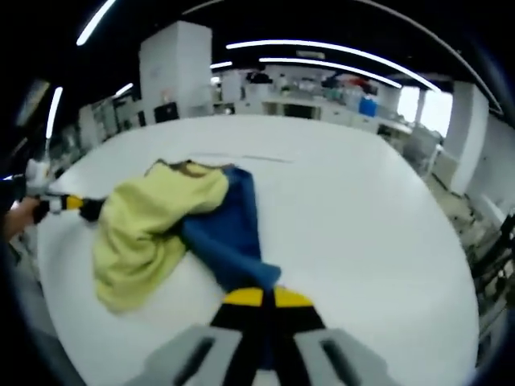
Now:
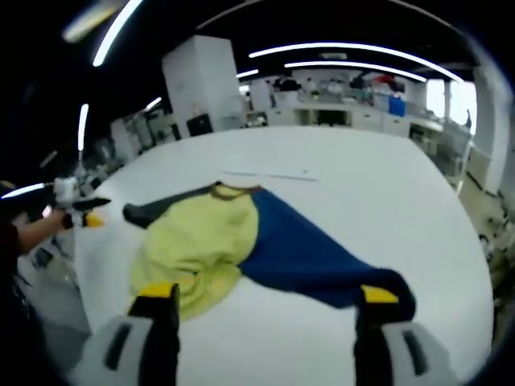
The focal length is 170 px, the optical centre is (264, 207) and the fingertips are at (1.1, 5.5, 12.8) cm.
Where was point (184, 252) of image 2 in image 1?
[146, 218]
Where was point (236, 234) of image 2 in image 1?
[203, 202]
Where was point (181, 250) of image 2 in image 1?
[143, 217]
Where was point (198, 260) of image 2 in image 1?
[157, 226]
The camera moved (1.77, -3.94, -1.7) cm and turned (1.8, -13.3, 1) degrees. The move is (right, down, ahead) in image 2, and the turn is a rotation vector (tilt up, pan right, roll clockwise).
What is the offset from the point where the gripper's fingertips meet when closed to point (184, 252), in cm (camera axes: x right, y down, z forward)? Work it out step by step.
In image 1: (146, 218)
Lens distortion: too large to triangulate
Depth ~ 21.9 cm
Right of the camera ~ -11.4 cm
Down from the camera ~ 6.4 cm
From the fingertips = (right, down, depth) - fingertips = (-11.4, 6.4, 21.9) - (1.1, 5.5, 12.8) = (-12.5, 0.9, 9.1) cm
Would the fingertips close on that exact spot? no
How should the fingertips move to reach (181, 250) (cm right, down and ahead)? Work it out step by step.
In image 1: (143, 217)
Lens distortion: too large to triangulate
Depth ~ 21.9 cm
Right of the camera ~ -11.9 cm
Down from the camera ~ 6.2 cm
From the fingertips = (right, down, depth) - fingertips = (-11.9, 6.2, 21.9) - (1.1, 5.5, 12.8) = (-13.0, 0.7, 9.1) cm
Would the fingertips close on that exact spot? no
